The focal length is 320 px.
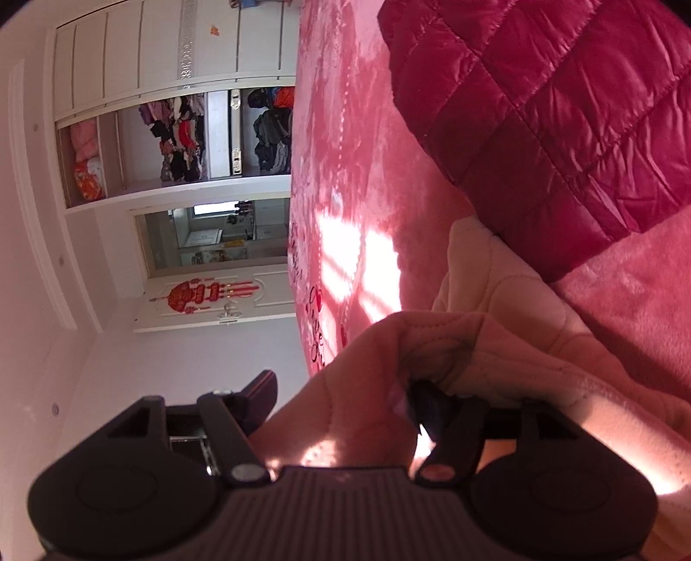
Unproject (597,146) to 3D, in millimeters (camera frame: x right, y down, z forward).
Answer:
(99, -61, 85)

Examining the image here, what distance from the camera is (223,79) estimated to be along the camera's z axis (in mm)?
1689

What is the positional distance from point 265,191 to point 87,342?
2080 mm

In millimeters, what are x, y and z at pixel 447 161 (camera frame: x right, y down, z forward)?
(64, -87, 179)

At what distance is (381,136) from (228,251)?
3491mm

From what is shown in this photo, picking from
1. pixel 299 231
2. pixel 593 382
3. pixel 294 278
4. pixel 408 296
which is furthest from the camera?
pixel 294 278

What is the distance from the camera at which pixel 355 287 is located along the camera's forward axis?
1.735 ft

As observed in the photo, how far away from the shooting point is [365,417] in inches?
4.06

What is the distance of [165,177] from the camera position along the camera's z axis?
7.038 ft

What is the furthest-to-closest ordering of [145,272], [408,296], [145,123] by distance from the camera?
[145,272] > [145,123] > [408,296]

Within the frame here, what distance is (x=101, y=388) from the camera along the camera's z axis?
189.9 cm

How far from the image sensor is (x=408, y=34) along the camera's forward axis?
0.171 metres

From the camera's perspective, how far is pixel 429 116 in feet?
0.588

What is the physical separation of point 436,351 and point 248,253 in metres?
3.709

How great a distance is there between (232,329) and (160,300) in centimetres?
78.8

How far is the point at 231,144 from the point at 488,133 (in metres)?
2.355

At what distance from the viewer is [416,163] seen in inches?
11.50

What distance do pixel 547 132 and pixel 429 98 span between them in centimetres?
9.4

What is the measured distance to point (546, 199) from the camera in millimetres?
121

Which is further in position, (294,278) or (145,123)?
(145,123)

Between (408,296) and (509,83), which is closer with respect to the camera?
(509,83)

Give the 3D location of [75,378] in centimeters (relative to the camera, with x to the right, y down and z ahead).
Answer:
(-220.4, 62.1, 188.4)

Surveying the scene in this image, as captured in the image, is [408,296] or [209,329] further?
[209,329]
